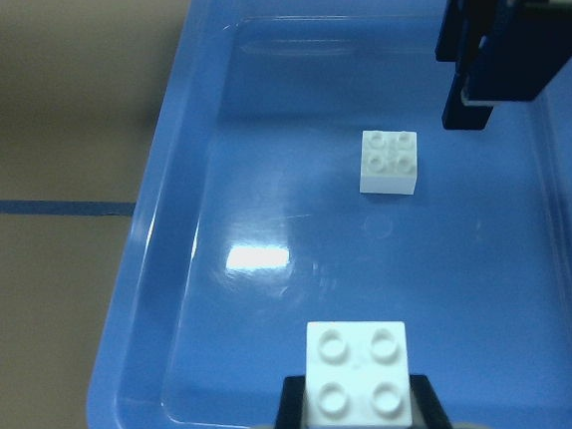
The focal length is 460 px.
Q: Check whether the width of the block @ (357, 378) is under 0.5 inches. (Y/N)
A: N
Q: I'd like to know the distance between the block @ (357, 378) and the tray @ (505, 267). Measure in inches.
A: 6
